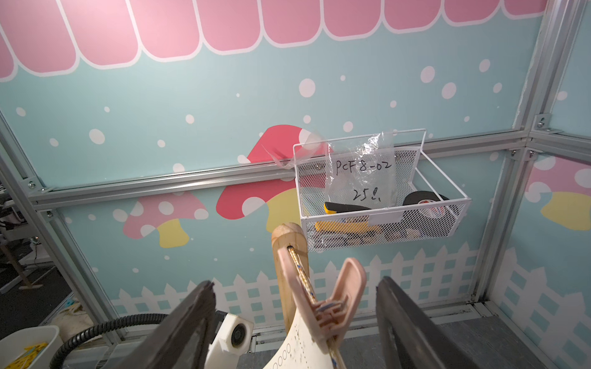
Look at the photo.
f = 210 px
* **depth to the surface at (x=127, y=119) (cm):** 38.2
* **spatial distance the surface at (x=67, y=117) to the surface at (x=206, y=179) (cm):** 26.3
* **dist the surface at (x=127, y=119) to the surface at (x=390, y=10) (cm):** 50.7
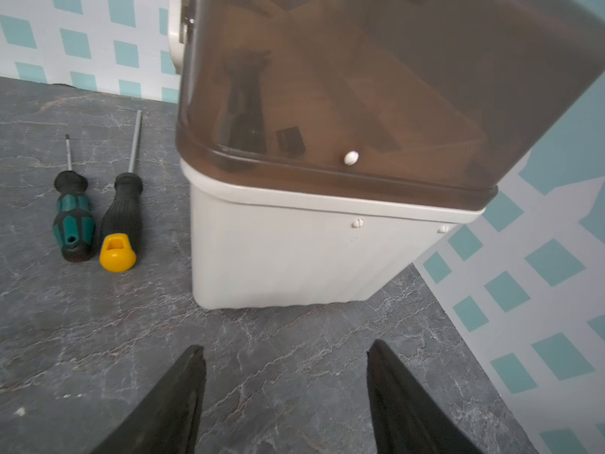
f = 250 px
* **depth to the surface at (x=444, y=72) (cm):** 10.8
* **spatial distance the surface at (x=421, y=348) to the white toolbox at (x=298, y=243) (cm):** 18.2
* **dist the surface at (x=258, y=80) to the surface at (x=454, y=252) (cm):** 32.2
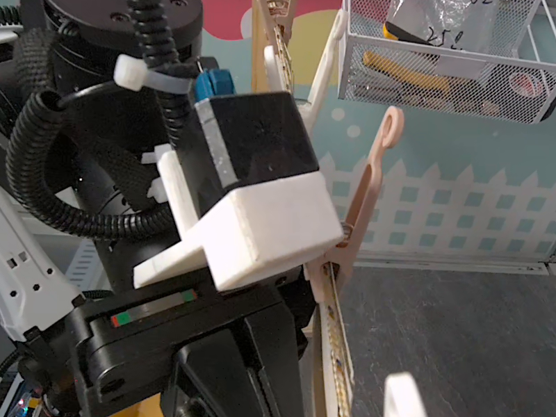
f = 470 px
* **depth to the surface at (x=13, y=302) (cm):** 47.4
* **spatial distance the surface at (x=479, y=371) to the surface at (x=188, y=254) (cm):** 61.9
* **dist the surface at (x=13, y=404) to the surface at (x=288, y=100) (cm):** 60.5
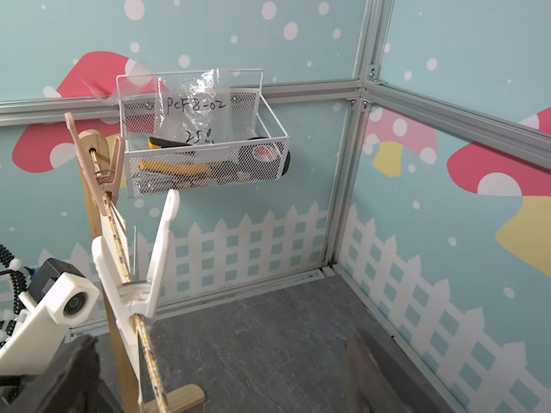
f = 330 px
* **depth to the surface at (x=82, y=24) (cm):** 42.9
* **spatial distance the surface at (x=537, y=2) to the surface at (x=349, y=311) (cm):** 57.4
* **dist the surface at (x=153, y=112) to the surface at (x=82, y=24) (cm):** 16.2
